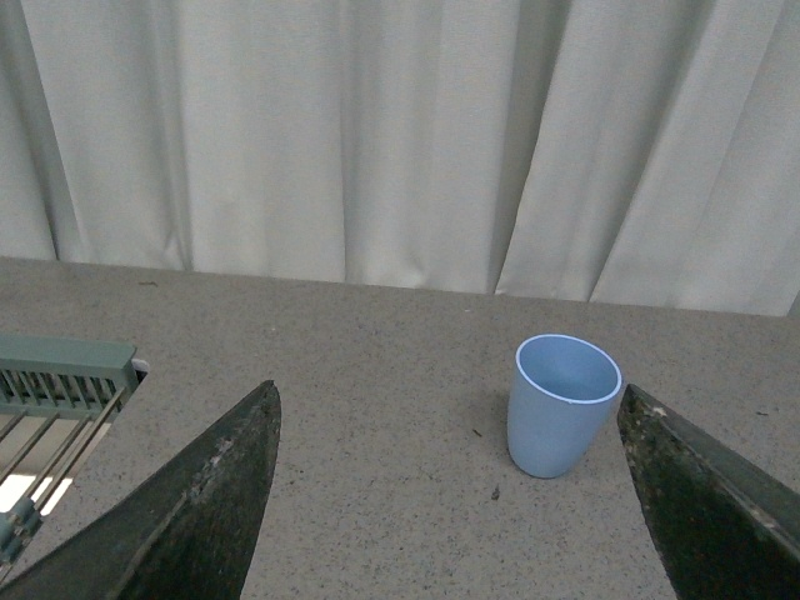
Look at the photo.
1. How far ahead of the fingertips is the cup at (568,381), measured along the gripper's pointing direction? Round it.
26cm.
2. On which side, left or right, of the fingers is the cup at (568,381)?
Right.
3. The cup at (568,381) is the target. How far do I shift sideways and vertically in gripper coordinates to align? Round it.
Right: 14cm; down: 20cm.
